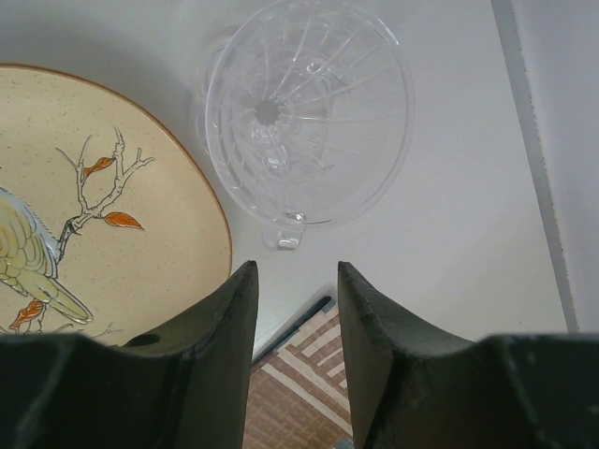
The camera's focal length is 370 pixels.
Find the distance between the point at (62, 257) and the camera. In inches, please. 8.3 inches
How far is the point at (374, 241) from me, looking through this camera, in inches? 12.3 inches
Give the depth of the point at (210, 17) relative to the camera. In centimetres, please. 20.7 centimetres
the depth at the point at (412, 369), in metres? 0.050 metres
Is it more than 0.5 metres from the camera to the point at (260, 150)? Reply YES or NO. NO
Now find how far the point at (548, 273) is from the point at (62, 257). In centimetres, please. 50.1 centimetres
